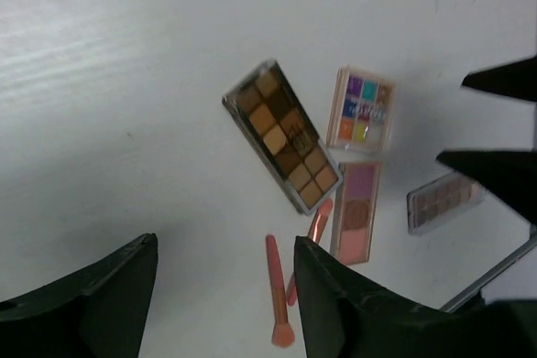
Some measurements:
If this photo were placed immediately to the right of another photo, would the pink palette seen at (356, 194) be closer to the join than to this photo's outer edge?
no
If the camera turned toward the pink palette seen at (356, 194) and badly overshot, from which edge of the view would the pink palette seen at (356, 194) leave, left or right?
left
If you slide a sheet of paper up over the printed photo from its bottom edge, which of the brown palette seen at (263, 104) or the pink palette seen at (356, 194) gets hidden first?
the pink palette
